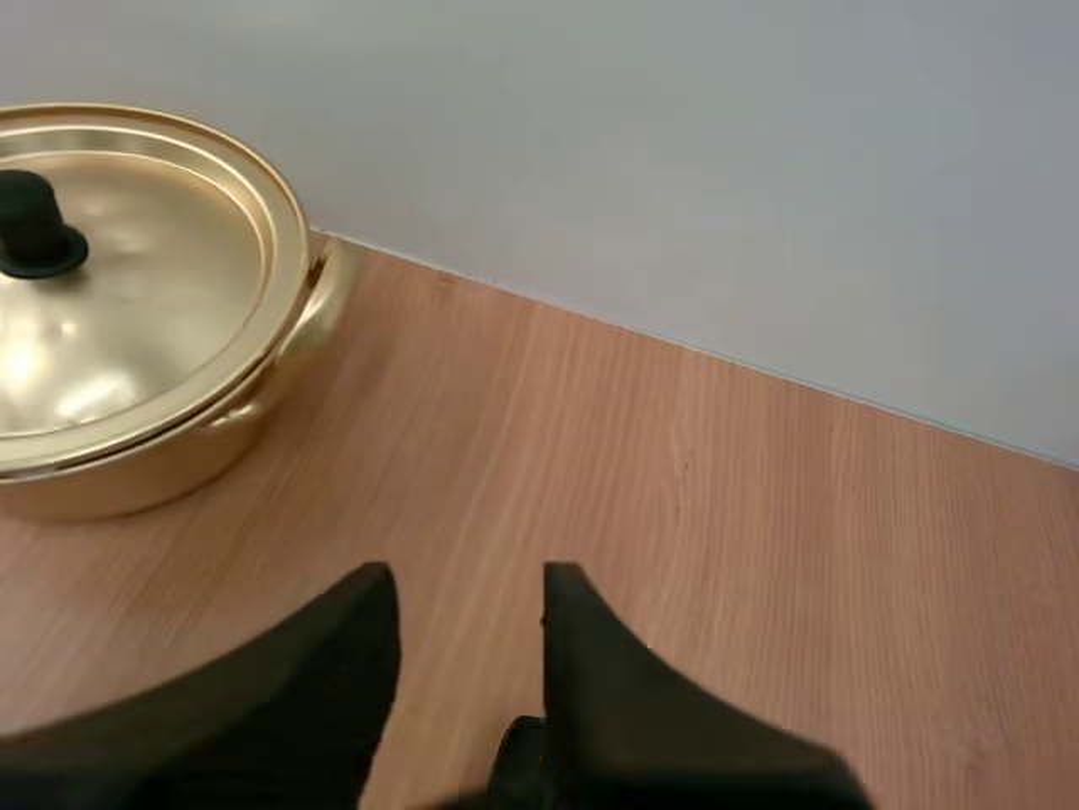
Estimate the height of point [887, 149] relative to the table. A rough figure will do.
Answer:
~13 cm.
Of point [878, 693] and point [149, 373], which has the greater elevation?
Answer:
Point [149, 373].
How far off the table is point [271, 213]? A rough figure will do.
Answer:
~8 cm.
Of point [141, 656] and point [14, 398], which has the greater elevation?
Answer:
Point [14, 398].
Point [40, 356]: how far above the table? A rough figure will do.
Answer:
~7 cm.
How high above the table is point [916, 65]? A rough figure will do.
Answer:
~16 cm.
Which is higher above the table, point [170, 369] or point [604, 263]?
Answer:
Point [170, 369].
